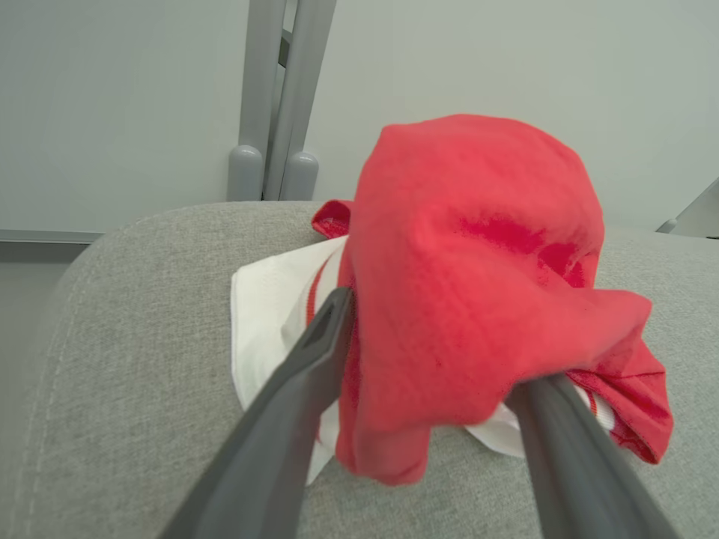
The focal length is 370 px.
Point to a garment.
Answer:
(466, 284)

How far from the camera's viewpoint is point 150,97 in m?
0.438

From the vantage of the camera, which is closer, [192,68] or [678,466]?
[678,466]

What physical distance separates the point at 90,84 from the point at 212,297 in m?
0.369

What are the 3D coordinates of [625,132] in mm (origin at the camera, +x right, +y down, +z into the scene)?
(466, -245, 599)

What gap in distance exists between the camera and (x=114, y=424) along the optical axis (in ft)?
0.467

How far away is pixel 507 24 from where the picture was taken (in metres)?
0.450

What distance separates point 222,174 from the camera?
51.9 centimetres

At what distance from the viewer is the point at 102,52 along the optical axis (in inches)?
15.72

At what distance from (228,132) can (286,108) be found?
77 mm

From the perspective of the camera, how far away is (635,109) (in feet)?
1.870

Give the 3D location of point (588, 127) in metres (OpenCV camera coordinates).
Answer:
(0.380, -0.238, 0.578)

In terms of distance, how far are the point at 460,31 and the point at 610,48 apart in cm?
23.6

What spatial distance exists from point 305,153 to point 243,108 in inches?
3.61

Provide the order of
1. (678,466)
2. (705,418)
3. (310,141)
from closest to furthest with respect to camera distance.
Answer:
(678,466) < (705,418) < (310,141)

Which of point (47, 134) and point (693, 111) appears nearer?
point (47, 134)

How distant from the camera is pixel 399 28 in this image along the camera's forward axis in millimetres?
435

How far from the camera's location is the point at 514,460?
0.460 ft
